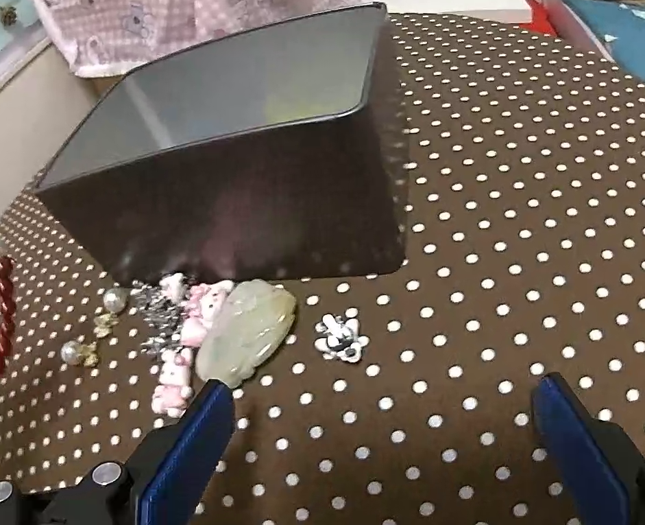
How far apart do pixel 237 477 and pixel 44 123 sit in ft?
3.326

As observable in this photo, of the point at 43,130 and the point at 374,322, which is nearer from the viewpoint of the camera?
the point at 374,322

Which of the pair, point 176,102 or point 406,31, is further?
point 406,31

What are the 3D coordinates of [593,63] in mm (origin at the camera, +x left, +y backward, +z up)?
(-166, -206, 129)

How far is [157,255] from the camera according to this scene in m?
0.167

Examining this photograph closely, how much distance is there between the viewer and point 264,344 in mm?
144

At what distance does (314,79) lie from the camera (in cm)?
12.4

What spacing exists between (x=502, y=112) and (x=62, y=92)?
40.90 inches

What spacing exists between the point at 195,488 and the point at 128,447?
0.249ft

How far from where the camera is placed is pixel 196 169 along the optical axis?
127 millimetres

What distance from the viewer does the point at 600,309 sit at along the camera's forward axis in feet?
0.396

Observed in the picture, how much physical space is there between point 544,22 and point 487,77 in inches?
45.69

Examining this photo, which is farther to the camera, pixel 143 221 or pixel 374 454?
pixel 143 221

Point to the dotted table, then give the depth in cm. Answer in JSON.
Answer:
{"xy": [524, 265], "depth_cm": 14.0}

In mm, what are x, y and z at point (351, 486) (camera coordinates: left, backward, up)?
(-7, -113, -66)

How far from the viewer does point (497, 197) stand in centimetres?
16.3

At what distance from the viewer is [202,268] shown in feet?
0.560

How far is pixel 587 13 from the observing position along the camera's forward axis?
835mm
